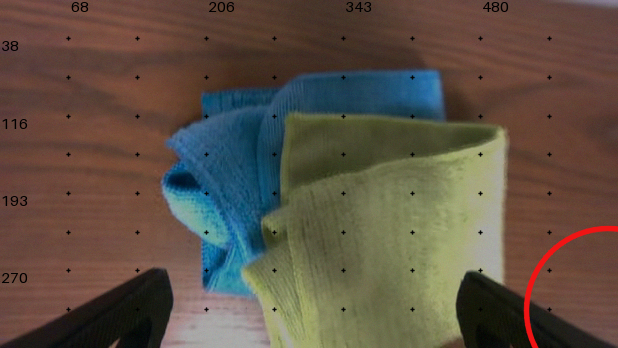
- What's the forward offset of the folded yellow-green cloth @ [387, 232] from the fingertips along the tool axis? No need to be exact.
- about 55 millimeters
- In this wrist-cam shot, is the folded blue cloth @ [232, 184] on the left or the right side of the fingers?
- left
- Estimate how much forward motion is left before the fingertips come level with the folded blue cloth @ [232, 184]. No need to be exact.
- about 78 millimeters
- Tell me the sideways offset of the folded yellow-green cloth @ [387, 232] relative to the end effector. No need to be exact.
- 38 millimeters to the right
